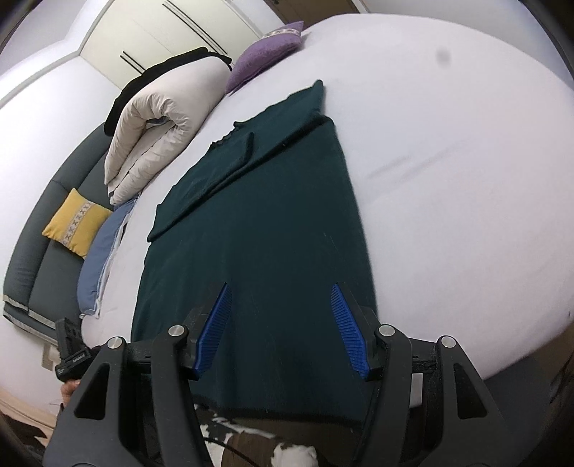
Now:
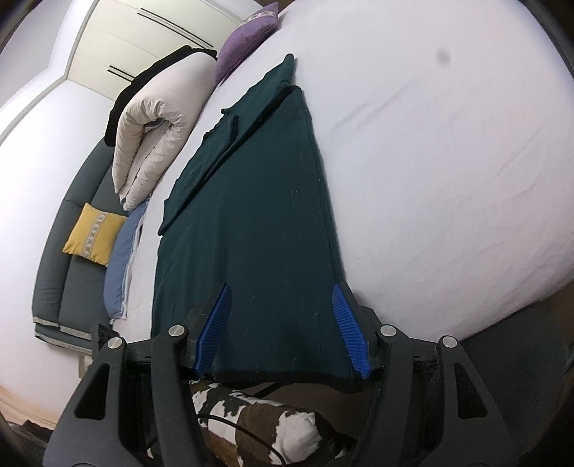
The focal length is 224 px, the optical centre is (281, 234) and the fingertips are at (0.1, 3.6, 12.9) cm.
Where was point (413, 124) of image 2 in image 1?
[455, 187]
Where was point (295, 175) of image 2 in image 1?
[327, 215]
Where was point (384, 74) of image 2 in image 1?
[425, 128]
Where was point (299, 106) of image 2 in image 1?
[332, 141]
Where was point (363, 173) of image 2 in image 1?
[403, 227]
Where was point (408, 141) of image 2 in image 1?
[450, 203]
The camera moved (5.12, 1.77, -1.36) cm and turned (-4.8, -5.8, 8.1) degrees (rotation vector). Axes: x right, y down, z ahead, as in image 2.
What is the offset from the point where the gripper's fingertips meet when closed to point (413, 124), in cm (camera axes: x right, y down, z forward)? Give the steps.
Match in image 1: (455, 187)
Lens distortion: too large to triangulate
Estimated depth ≈ 14.6 cm
Right of the camera ≈ 11.0 cm
Down from the camera ≈ -9.2 cm
Offset = (right, down, depth) - fingertips = (11.0, -9.2, 14.6) - (0.1, 3.6, 12.9) = (10.9, -12.8, 1.7) cm
Between the fingers? no
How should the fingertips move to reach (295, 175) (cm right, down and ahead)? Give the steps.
Match in image 1: (327, 215)
Lens distortion: small
Corrected for the turn = (327, 215) rotated by (4.8, 5.8, -8.1) degrees = (347, 187)
Parallax in x = 347 - 295 = 52 px
Pixels from centre = 347 - 281 = 66 px
Depth = (focal length * move right - pixels from centre * move ahead) / parallax = (224 * 5.12 - 66 * (-1.36)) / 52 = (1146.88 - (-89.76)) / 52 = 1236.64 / 52 = 23.8 cm
Right of the camera = (x - centre x) * depth / focal length = (295 - 281) * 23.8 / 224 = 1.5 cm
Down from the camera = (y - centre y) * depth / focal length = (175 - 234) * 23.8 / 224 = -6.3 cm
Offset = (right, down, depth) - fingertips = (1.5, -6.3, 23.8) - (0.1, 3.6, 12.9) = (1.4, -9.9, 10.9) cm
Between the fingers? no
